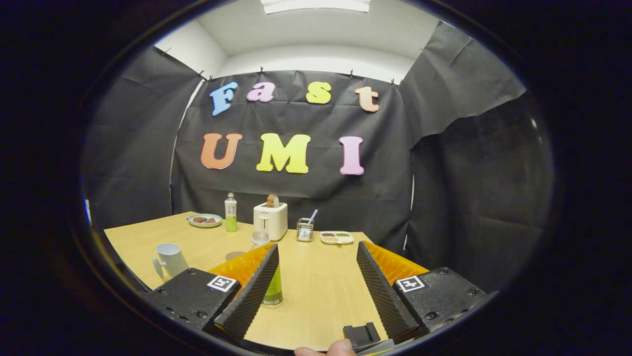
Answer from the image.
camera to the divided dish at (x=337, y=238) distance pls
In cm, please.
It's 70 cm away.
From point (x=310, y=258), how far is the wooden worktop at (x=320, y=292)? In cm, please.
~21 cm
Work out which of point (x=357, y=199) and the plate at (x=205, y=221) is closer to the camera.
The closer one is the plate at (x=205, y=221).
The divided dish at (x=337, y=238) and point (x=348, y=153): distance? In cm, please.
The distance is about 61 cm.
